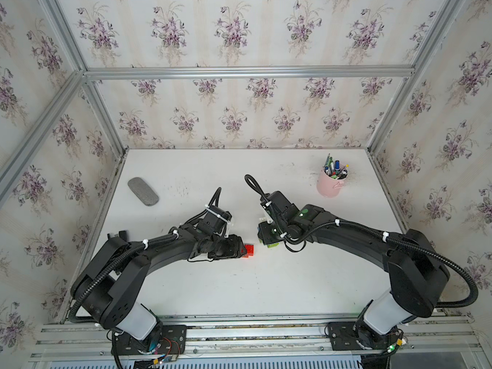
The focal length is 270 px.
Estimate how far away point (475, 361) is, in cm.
72.0
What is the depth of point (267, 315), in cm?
80.3
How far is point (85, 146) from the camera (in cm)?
99.0
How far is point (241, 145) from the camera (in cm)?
125.1
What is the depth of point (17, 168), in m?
0.643
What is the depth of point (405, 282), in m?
0.446
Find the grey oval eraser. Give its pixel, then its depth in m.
(137, 184), 1.054 m
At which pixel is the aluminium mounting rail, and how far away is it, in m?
(431, 334), 0.768 m
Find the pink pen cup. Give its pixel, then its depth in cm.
(327, 186), 99.5 cm
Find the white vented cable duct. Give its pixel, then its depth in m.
(307, 367), 0.707 m
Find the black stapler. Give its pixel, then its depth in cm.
(121, 234), 92.8 cm
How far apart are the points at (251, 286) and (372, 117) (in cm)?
85.8
